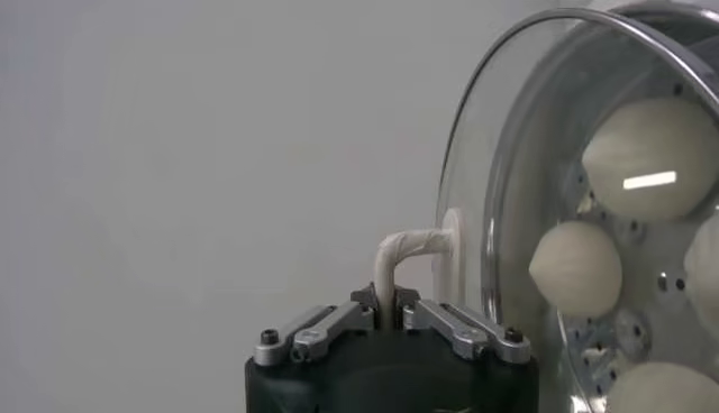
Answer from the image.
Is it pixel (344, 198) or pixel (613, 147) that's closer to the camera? pixel (613, 147)
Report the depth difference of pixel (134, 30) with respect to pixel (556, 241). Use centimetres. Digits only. 26.3
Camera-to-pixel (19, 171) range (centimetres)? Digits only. 52.7
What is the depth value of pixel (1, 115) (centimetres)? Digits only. 53.4
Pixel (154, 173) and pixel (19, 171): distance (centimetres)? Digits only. 19.1
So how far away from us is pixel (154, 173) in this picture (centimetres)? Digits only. 53.5
